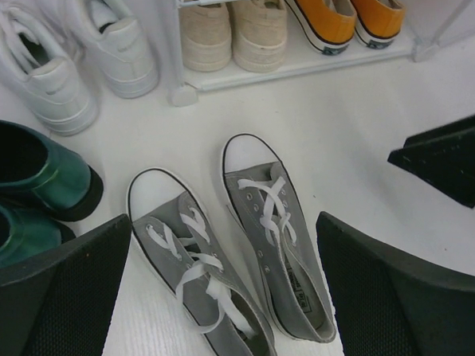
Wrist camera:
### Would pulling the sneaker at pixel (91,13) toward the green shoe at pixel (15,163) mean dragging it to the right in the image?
no

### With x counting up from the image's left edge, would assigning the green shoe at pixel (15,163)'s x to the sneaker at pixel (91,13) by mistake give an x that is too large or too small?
too small

